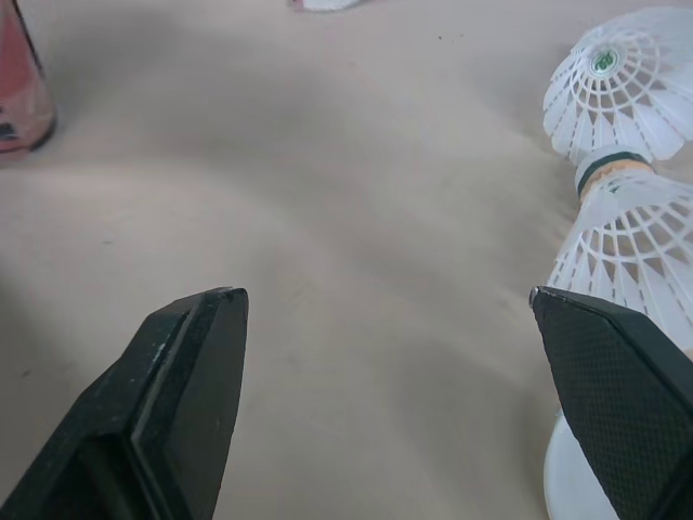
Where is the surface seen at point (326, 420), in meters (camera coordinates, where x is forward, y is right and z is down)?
(0.127, -0.007, 0.048)

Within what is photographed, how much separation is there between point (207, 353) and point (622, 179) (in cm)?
15.1

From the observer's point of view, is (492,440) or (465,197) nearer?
(492,440)

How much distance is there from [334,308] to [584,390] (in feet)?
0.293

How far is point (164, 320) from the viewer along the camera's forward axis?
71mm

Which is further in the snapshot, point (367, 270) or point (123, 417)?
point (367, 270)

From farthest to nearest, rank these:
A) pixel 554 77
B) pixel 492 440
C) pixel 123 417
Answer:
pixel 554 77, pixel 492 440, pixel 123 417

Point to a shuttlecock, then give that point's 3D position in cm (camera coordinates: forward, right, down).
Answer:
(633, 261), at (15.7, 10.6, 0.1)

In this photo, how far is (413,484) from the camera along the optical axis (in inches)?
4.62

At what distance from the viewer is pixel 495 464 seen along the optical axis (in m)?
0.119

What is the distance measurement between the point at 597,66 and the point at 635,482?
19.7 centimetres

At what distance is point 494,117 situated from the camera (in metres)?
0.213

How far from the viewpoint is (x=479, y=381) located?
0.439ft

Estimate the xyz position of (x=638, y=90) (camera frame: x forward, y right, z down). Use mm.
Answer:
(194, 134, -78)

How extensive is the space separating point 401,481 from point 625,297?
10.2cm

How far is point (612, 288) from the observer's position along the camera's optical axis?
5.99 inches

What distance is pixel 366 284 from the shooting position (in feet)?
0.520

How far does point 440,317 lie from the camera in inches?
5.87
